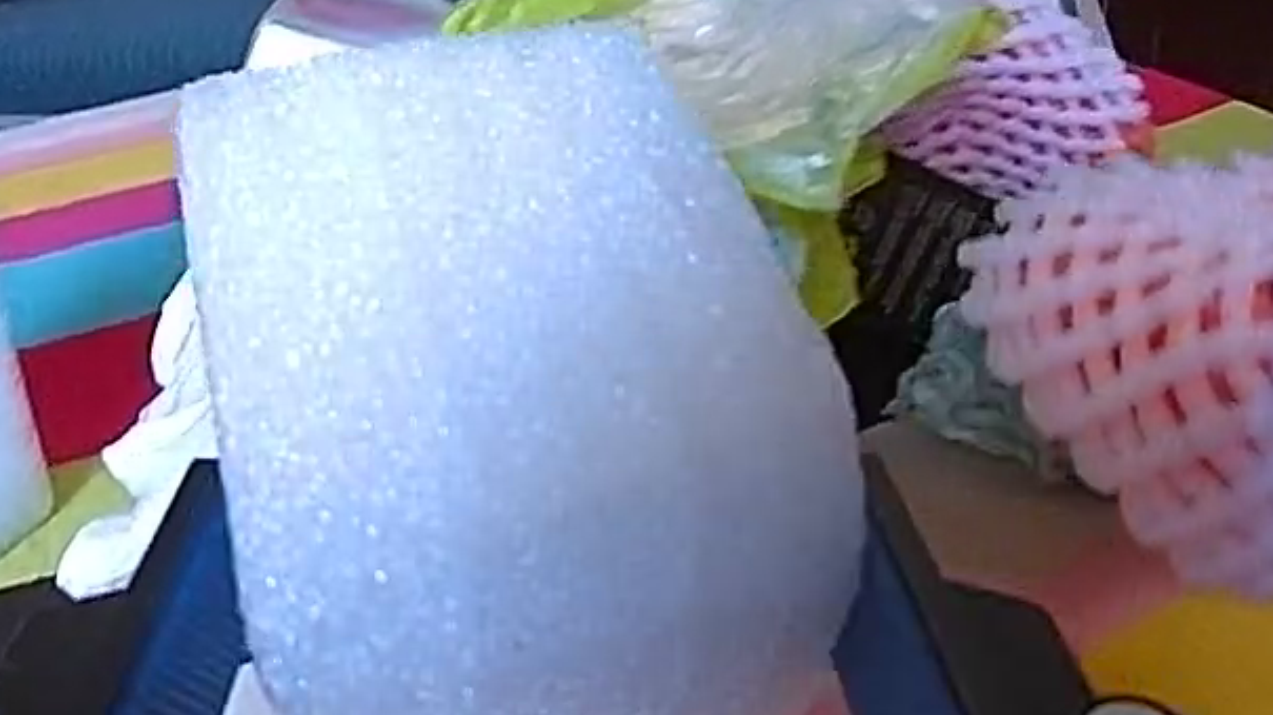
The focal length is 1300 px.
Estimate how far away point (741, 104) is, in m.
0.199
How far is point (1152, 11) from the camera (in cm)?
325.6
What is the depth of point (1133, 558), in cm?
23.8
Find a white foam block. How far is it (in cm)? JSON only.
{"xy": [537, 453], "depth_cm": 10.0}
